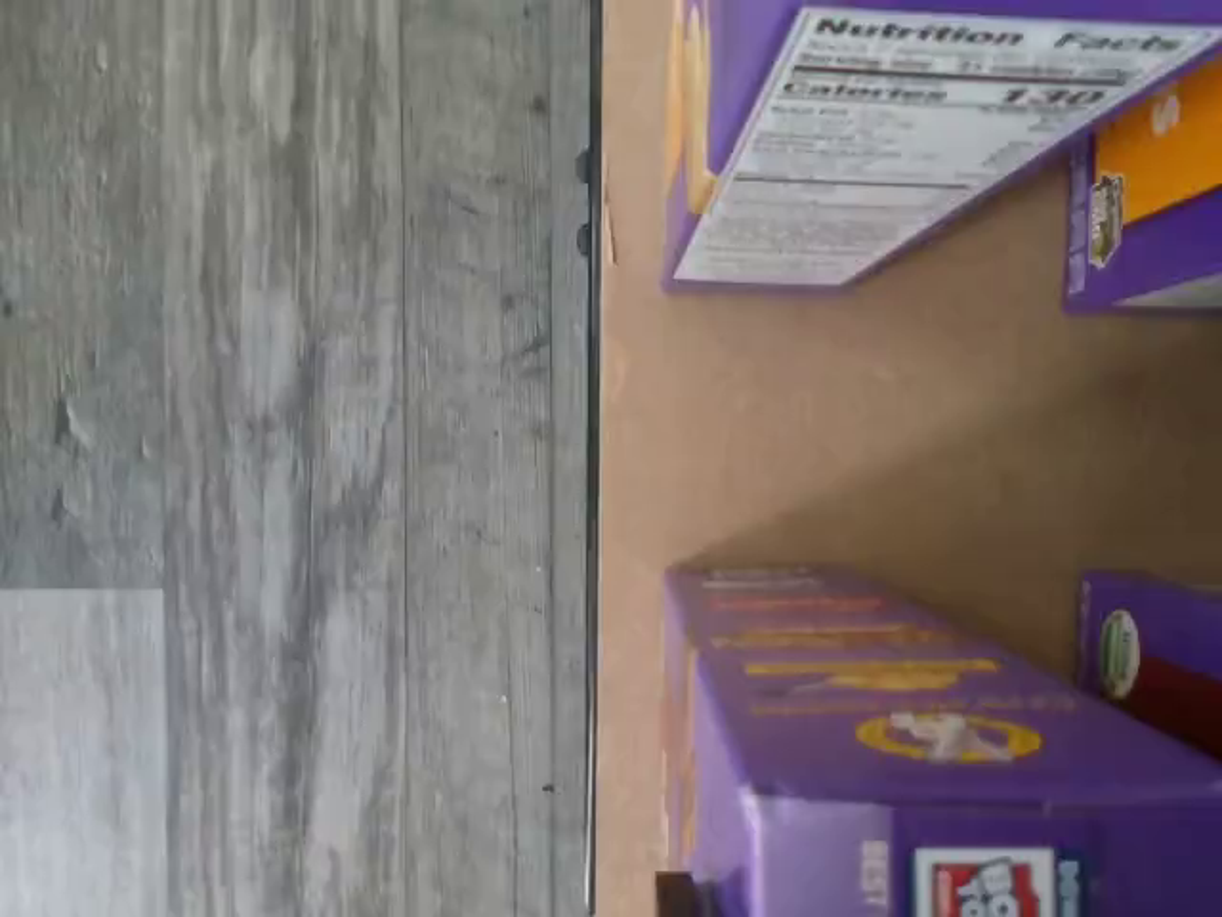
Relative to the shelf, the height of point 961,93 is 6.8 inches.
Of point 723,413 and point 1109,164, point 1109,164 is higher.
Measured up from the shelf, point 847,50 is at 7.3 inches.
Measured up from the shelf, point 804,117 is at 6.4 inches.
